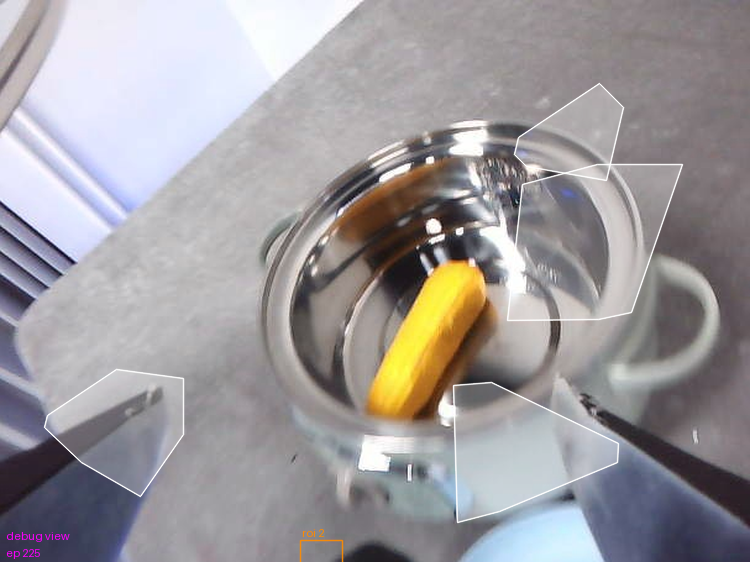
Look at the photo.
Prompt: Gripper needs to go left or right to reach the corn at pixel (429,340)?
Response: right

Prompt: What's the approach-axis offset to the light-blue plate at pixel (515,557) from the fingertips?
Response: 14.4 cm

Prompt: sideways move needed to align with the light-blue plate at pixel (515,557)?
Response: right by 9.3 cm

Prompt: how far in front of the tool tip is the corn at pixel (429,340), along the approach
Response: 21.7 cm

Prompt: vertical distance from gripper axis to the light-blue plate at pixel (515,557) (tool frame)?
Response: down by 20.1 cm

